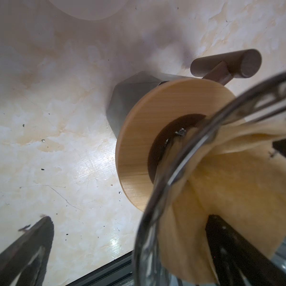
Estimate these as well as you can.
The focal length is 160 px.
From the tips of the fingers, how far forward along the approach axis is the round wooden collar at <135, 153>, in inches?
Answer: 1.0
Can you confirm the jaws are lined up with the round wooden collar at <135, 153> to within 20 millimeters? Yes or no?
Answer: no
